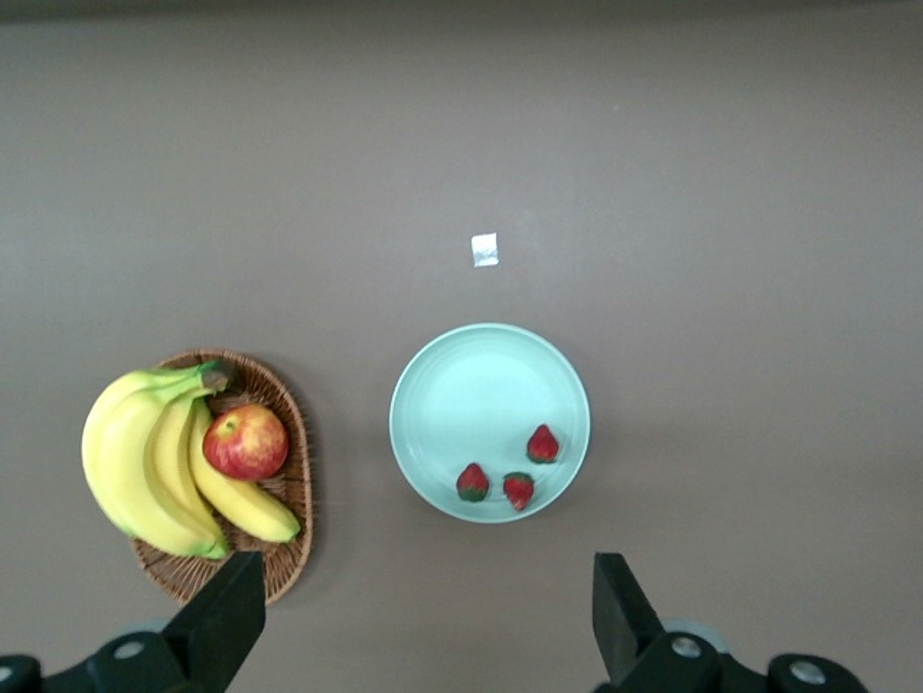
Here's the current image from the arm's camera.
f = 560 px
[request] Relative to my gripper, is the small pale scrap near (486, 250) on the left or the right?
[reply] Right
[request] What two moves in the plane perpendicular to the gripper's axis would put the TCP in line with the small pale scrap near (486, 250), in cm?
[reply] Right by 3.0 centimeters / up by 12.9 centimeters
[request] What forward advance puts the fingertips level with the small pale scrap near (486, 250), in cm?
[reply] ~40.8 centimeters
